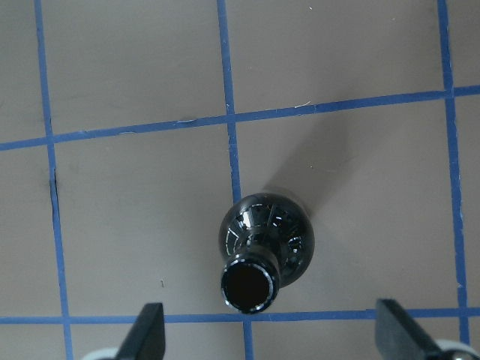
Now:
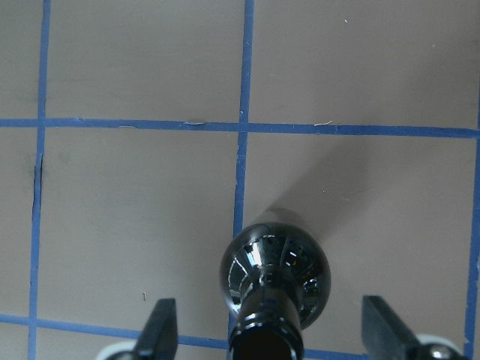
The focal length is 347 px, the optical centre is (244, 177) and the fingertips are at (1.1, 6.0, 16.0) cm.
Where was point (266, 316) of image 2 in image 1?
[247, 255]
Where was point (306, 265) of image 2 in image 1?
[290, 226]
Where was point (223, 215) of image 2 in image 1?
[223, 201]
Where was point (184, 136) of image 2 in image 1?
[179, 134]
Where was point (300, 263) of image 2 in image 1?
[285, 225]
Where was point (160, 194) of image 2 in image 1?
[164, 190]
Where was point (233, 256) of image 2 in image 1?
[227, 227]
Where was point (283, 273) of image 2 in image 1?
[270, 231]
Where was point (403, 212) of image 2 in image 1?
[386, 175]
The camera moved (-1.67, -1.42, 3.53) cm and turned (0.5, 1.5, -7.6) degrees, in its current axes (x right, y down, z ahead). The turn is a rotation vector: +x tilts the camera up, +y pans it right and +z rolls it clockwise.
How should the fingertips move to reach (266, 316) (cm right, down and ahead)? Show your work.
Match in image 1: (247, 255)
Lens distortion: small
Corrected for the turn = (247, 255) rotated by (-0.5, -1.5, 7.6) degrees = (227, 257)
Shift in y = 257 - 316 = -59 px
Pixels from centre = 257 - 177 = 80 px
Depth = (focal length · move down - pixels from centre · move ahead) / shift = (347 · (-1.42) - 80 · 3.53) / (-59) = (-492.74 - 282.4) / (-59) = -775.14 / (-59) = 13.1 cm
Right of the camera = (x - centre x) · depth / focal length = (266 - 244) · 13.1 / 347 = 0.8 cm
Down from the camera = (y - centre y) · depth / focal length = (316 - 177) · 13.1 / 347 = 5.2 cm
Offset = (right, down, depth) - fingertips = (0.8, 5.2, 13.1) - (1.1, 6.0, 16.0) = (-0.3, -0.8, -2.9) cm
Between the fingers? maybe
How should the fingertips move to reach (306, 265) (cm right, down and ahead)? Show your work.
Match in image 1: (290, 226)
Lens distortion: small
Corrected for the turn = (290, 226) rotated by (-0.5, -1.5, 7.6) degrees = (274, 234)
Shift in x = 274 - 306 = -32 px
Pixels from centre = 274 - 244 = 30 px
Depth = (focal length · move right - pixels from centre · move ahead) / shift = (347 · (-1.67) - 30 · 3.53) / (-32) = (-579.49 - 105.9) / (-32) = -685.39 / (-32) = 21.4 cm
Right of the camera = (x - centre x) · depth / focal length = (306 - 244) · 21.4 / 347 = 3.8 cm
Down from the camera = (y - centre y) · depth / focal length = (265 - 177) · 21.4 / 347 = 5.4 cm
Offset = (right, down, depth) - fingertips = (3.8, 5.4, 21.4) - (1.1, 6.0, 16.0) = (2.7, -0.6, 5.4) cm
Between the fingers? no
